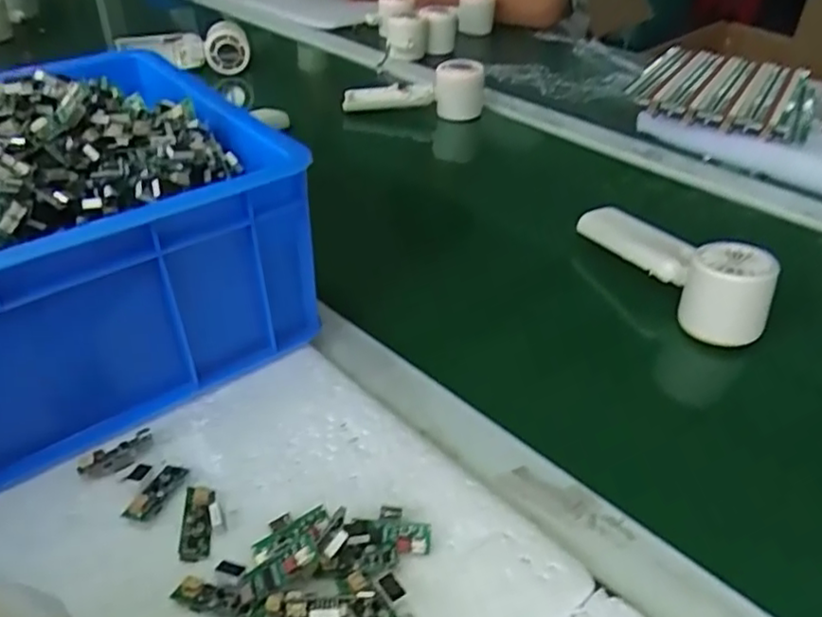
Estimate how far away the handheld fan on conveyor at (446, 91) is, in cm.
78.9
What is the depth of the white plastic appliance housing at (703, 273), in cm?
49.3
